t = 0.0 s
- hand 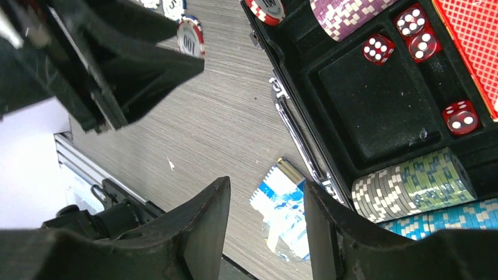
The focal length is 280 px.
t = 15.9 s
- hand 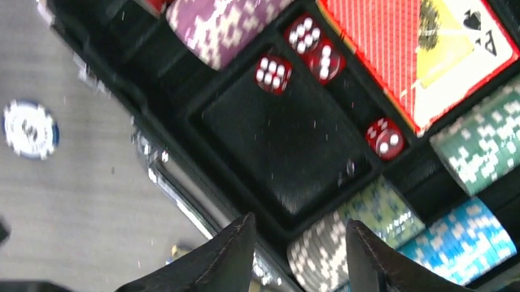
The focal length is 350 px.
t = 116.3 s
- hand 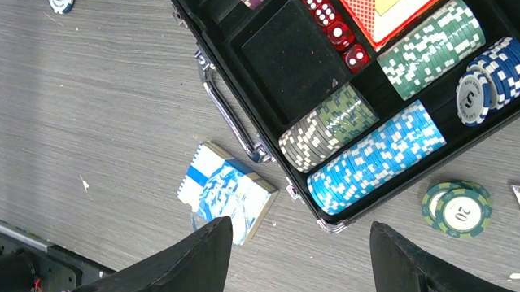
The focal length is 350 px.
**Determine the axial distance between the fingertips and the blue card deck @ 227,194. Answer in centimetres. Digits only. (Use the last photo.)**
13.0

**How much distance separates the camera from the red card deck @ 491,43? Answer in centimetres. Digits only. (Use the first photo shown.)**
16.4

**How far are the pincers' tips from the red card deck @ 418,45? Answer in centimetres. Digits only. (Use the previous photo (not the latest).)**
11.6

